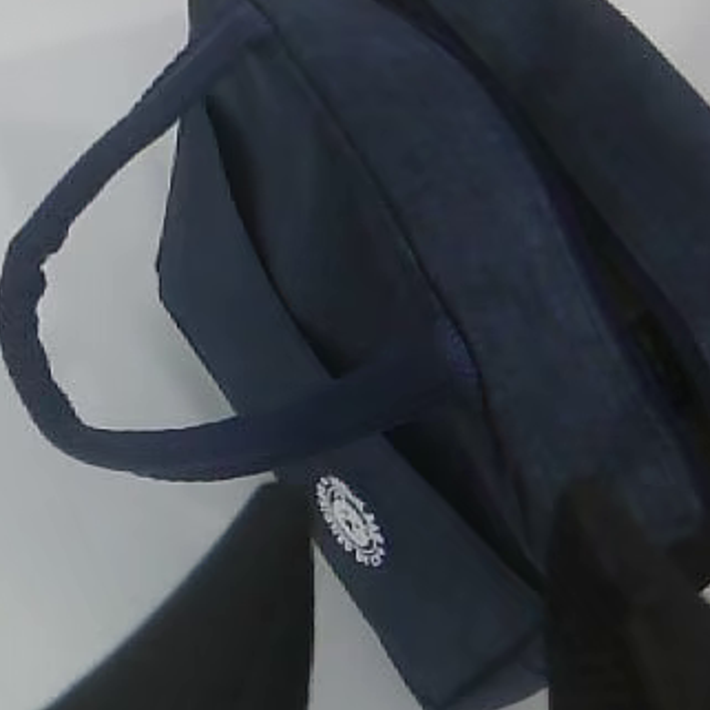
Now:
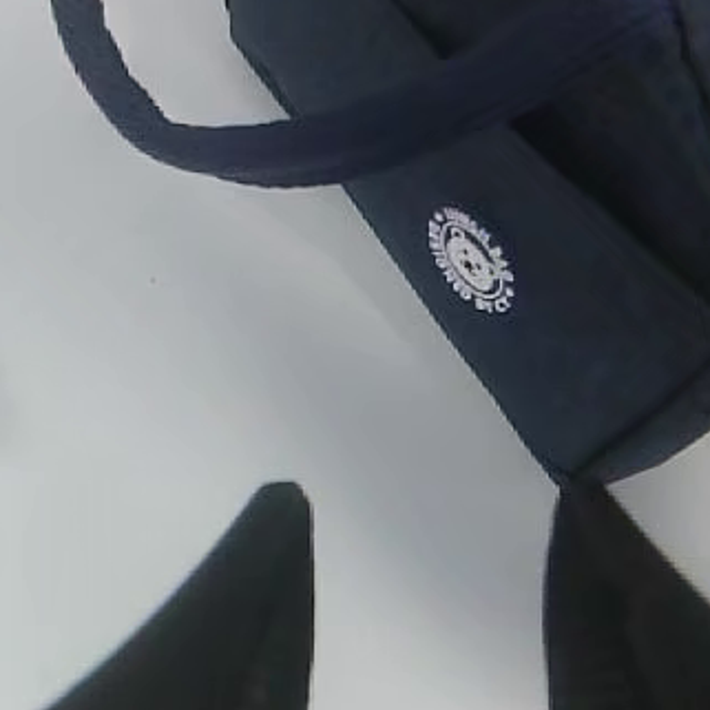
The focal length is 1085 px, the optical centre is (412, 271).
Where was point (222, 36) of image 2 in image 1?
[151, 293]
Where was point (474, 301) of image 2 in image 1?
[354, 554]
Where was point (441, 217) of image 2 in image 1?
[326, 482]
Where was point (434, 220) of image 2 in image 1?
[321, 483]
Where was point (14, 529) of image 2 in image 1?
out of view
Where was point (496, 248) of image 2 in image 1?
[369, 514]
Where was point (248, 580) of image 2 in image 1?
on the gripper
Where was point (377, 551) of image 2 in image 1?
out of view
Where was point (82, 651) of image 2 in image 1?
out of view
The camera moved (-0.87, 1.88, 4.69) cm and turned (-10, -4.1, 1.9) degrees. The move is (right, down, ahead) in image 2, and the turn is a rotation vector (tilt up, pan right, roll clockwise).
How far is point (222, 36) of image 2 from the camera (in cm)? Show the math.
Match in image 1: (151, 293)
Lens distortion: small
With the camera's turn undone = (151, 293) rotated by (10, 4.1, -1.9) degrees = (227, 111)
Parallax in y = 111 - 36 = 75 px
Pixels from centre = 111 - 271 = -160 px
Depth = (focal length · move down - pixels from centre · move ahead) / parallax = (1085 · 1.88 - (-160) · 4.69) / 75 = (2039.8 - (-750.4)) / 75 = 2790.2 / 75 = 37.2 cm
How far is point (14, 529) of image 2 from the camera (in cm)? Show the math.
Match in image 1: out of view, so can't triangulate
Depth by eye ≈ 29.6 cm
